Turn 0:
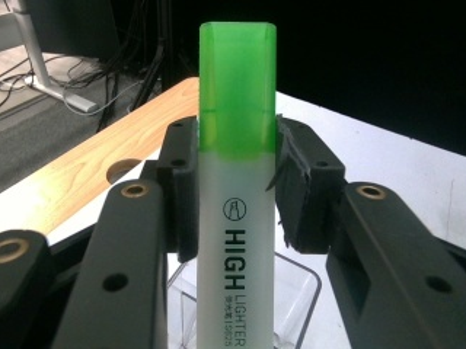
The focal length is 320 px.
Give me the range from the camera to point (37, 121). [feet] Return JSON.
{"estimate_ft": 4.5}
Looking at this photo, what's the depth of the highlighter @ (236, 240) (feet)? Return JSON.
{"estimate_ft": 0.3}
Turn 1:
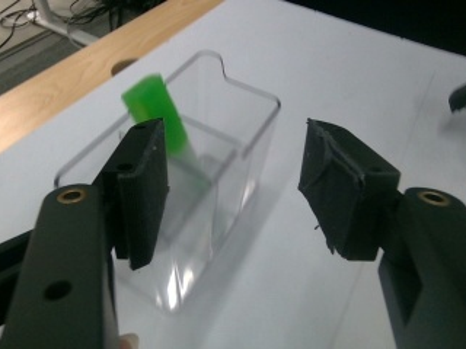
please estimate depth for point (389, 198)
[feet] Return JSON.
{"estimate_ft": 0.3}
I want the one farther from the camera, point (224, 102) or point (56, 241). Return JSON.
{"estimate": "point (224, 102)"}
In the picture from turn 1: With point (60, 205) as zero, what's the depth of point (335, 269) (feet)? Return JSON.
{"estimate_ft": 0.5}
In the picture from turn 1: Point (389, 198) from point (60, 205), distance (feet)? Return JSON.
{"estimate_ft": 0.3}
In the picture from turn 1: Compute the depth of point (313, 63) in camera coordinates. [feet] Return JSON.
{"estimate_ft": 1.3}
